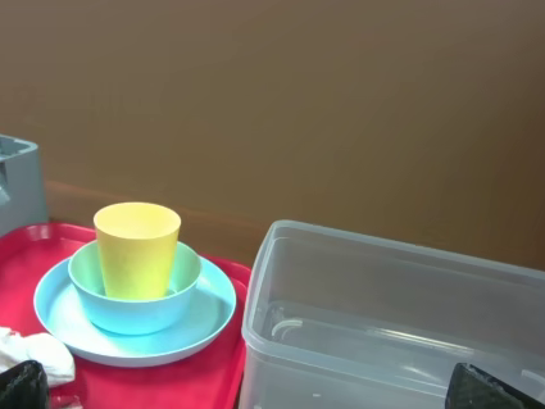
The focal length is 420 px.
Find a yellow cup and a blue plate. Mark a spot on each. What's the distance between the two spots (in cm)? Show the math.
Yellow cup: at (136, 225), depth ≈ 37.5 cm
Blue plate: at (158, 348), depth ≈ 34.8 cm
Difference in the image plane ≈ 10.6 cm
Depth difference = 37.5 - 34.8 = 2.7 cm
Total distance = sqrt(difference in the image plane^2 + depth difference^2) = sqrt(10.6^2 + 2.7^2) = 10.9 cm
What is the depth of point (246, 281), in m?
0.465
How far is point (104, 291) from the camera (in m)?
0.386
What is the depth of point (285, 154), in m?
0.589
